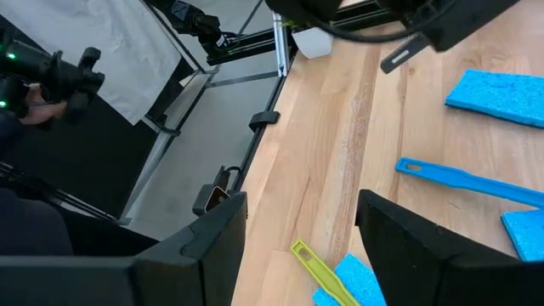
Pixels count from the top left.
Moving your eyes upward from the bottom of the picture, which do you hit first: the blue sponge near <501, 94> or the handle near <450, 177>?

the handle

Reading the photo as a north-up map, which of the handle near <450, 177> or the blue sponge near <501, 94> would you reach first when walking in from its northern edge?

the blue sponge

